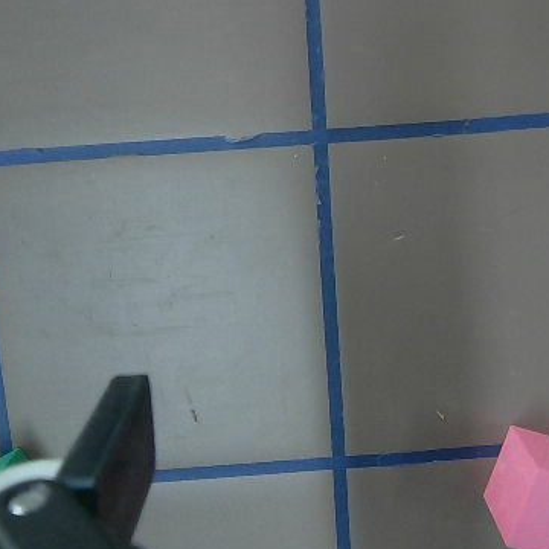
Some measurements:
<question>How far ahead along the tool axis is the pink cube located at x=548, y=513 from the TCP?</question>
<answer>about 0.265 metres</answer>
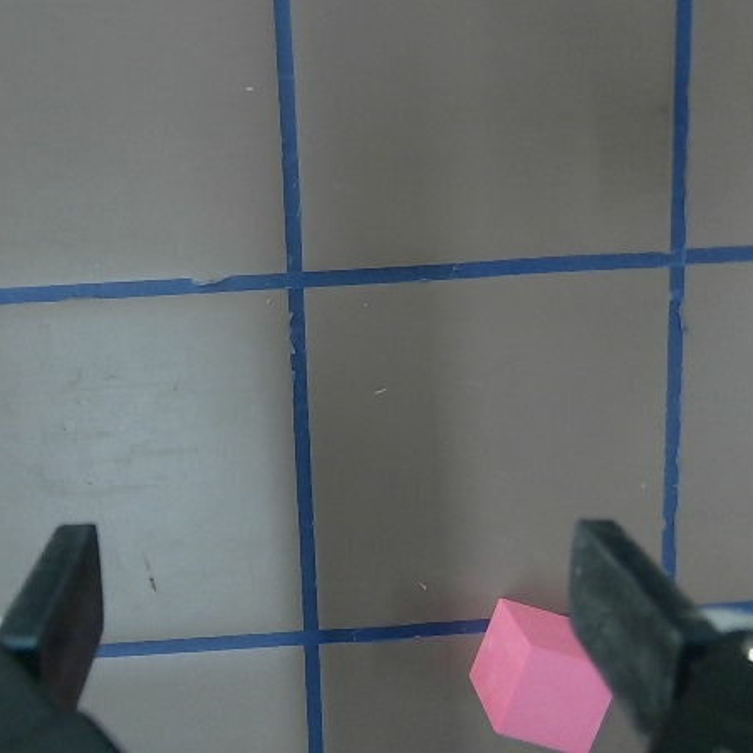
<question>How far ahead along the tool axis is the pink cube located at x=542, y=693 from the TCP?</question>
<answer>about 0.264 metres</answer>
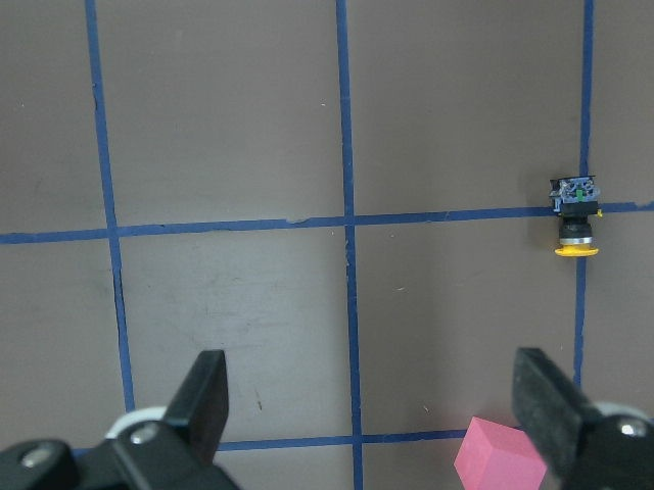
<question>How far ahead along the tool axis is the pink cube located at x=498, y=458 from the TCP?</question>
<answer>about 0.256 metres</answer>
